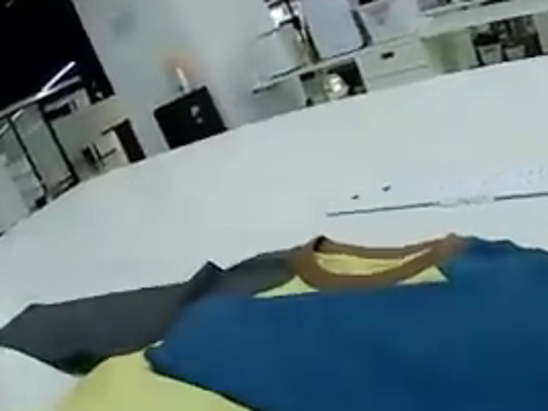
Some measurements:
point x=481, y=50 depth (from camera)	161.9 inches
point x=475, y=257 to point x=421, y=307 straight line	2.2 inches
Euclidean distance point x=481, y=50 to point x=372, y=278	186.4 inches
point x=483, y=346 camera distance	7.7 inches
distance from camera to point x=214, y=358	11.0 inches
